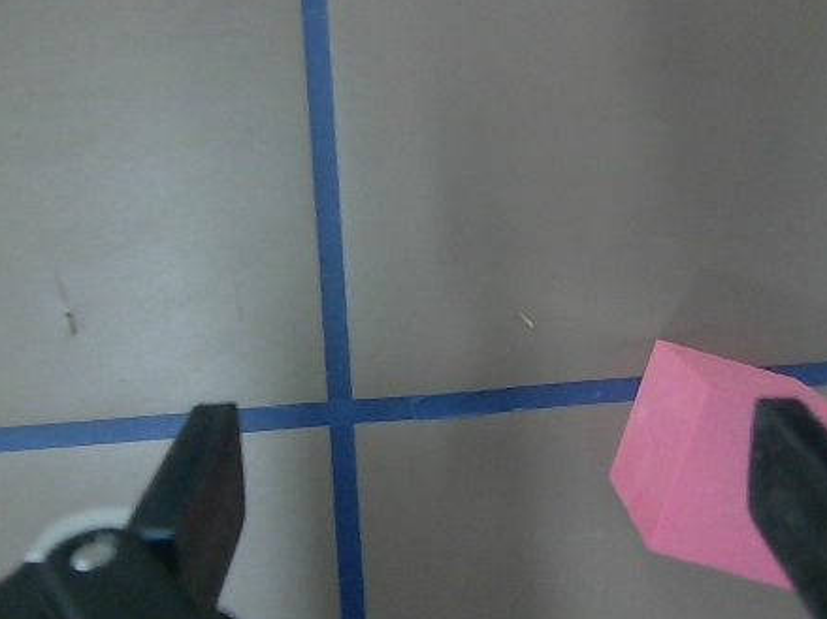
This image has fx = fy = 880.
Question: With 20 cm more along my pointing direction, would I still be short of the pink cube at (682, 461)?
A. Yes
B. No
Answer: B

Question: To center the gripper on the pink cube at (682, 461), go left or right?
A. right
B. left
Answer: A

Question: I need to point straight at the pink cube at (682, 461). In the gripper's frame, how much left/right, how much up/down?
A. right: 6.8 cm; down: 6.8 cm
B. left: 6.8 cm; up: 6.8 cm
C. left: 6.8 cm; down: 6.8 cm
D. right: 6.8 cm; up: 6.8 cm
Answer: A

